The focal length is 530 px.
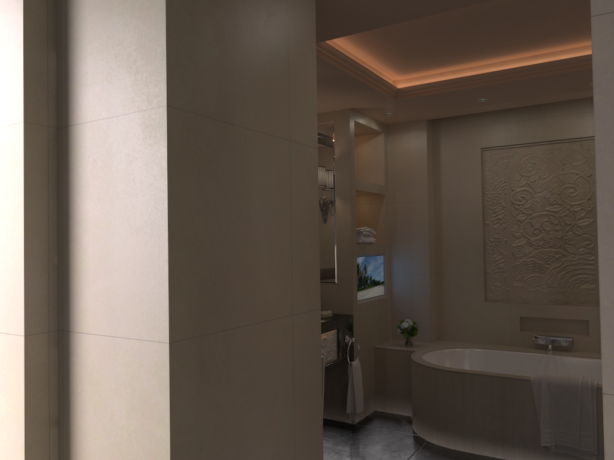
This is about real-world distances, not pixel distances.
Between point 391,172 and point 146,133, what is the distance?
3609 millimetres

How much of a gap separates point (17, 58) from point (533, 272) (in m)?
4.00

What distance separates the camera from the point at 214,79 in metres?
1.59

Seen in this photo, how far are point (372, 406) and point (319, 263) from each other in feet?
9.03

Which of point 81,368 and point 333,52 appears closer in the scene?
point 81,368

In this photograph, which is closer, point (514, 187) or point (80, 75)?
point (80, 75)

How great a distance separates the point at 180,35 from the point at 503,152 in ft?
12.0

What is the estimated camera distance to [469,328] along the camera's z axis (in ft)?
15.1

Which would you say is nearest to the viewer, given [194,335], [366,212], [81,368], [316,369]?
[194,335]

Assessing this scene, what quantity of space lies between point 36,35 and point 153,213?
706mm

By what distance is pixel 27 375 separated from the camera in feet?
5.14

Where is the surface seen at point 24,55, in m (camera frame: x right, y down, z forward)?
(-0.84, -0.52, 1.59)

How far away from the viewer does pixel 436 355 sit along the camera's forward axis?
4351mm

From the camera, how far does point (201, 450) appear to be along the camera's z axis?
150 centimetres

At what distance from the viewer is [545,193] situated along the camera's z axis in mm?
4339

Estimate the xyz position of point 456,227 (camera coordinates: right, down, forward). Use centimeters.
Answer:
(132, -2, 469)

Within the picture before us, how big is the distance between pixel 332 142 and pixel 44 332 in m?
3.05

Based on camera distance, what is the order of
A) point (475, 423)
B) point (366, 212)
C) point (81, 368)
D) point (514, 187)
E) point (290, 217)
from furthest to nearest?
1. point (366, 212)
2. point (514, 187)
3. point (475, 423)
4. point (290, 217)
5. point (81, 368)

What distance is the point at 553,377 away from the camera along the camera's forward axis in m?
3.29

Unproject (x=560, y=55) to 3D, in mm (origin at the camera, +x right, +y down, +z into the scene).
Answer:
(1642, -1130, 3439)

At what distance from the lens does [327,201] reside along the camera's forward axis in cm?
431

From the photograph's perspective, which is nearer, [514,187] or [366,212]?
[514,187]

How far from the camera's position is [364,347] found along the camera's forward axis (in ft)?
14.3
